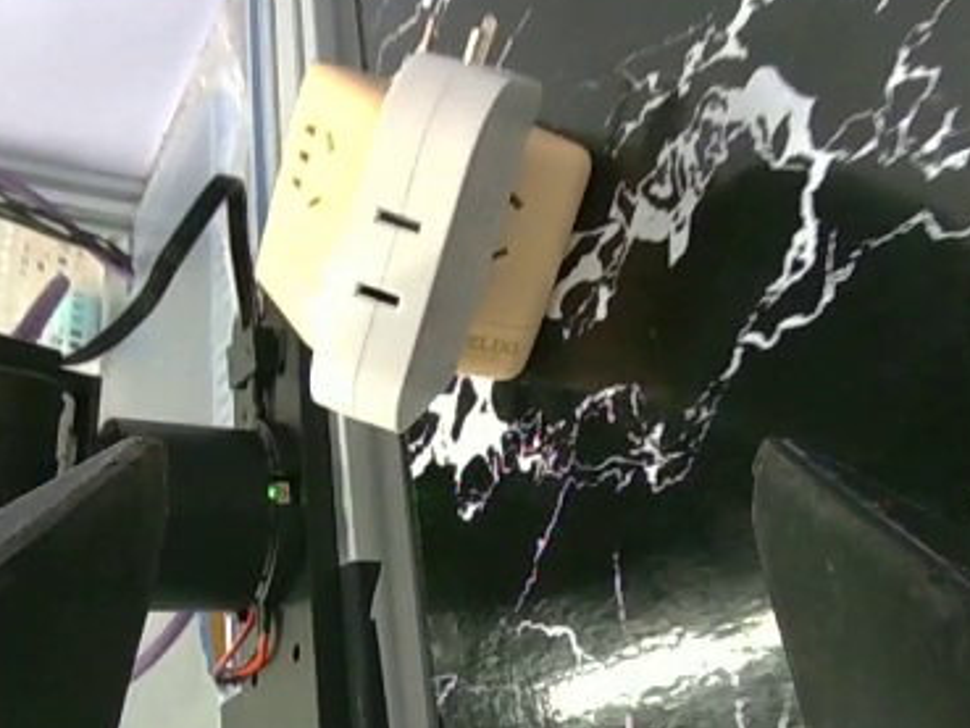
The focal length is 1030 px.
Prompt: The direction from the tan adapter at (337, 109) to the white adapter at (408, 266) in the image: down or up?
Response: down

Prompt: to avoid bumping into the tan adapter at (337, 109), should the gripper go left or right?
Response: right

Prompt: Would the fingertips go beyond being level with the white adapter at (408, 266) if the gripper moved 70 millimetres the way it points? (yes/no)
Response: yes

